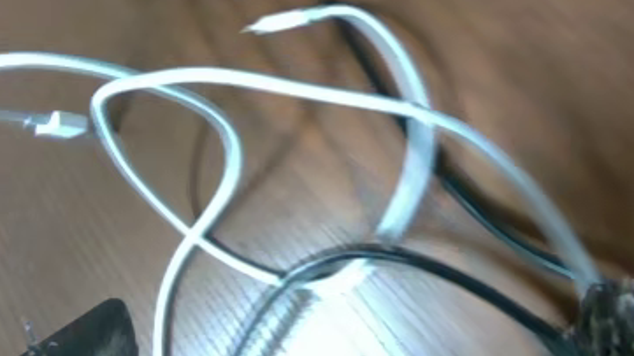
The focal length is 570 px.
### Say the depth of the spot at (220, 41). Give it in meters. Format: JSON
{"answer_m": 0.222}

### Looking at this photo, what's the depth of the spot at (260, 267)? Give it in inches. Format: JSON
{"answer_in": 8.2}

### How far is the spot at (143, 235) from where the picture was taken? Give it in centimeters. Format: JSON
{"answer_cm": 22.9}

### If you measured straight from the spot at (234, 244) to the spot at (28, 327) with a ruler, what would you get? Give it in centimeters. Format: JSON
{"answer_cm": 10.6}

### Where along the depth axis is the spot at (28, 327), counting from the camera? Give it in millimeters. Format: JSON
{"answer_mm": 249}

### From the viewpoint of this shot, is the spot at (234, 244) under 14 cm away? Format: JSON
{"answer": false}

